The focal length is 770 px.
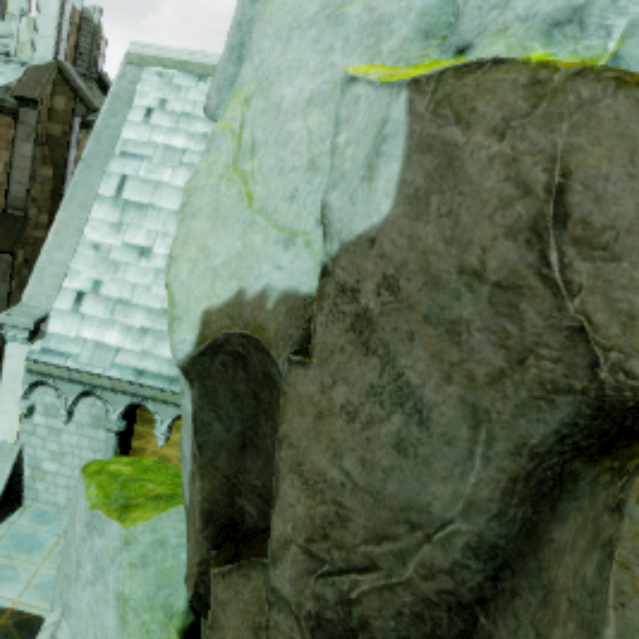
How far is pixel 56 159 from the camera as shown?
23.3 m

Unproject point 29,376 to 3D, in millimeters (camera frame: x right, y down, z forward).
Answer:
(-5593, 1081, 14124)

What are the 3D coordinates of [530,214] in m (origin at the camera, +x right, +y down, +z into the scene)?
(0.94, -0.51, 3.75)

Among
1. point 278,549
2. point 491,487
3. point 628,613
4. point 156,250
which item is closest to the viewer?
point 628,613

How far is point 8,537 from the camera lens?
13662 millimetres

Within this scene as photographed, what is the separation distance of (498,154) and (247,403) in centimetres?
308

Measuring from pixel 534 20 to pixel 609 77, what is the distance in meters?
1.01

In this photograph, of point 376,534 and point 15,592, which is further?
point 15,592

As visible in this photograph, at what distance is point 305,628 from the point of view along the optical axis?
16.8 feet

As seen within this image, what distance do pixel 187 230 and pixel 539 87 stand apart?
3575 mm

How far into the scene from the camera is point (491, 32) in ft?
15.5

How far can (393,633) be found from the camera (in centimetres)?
480

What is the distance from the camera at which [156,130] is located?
669 inches

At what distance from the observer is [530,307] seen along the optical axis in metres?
3.86

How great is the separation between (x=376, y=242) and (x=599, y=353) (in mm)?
1284

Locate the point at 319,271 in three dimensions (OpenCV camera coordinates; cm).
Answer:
(-4, -35, 530)

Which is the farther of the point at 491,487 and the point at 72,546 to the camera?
the point at 72,546

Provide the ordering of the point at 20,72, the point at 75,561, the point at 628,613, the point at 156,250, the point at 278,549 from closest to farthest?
the point at 628,613 < the point at 278,549 < the point at 75,561 < the point at 156,250 < the point at 20,72

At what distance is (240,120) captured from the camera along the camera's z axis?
6.57 metres

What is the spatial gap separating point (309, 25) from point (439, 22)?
4.19 feet

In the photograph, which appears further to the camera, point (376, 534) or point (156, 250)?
point (156, 250)

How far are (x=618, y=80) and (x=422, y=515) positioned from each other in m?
2.43

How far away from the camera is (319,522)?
4870mm
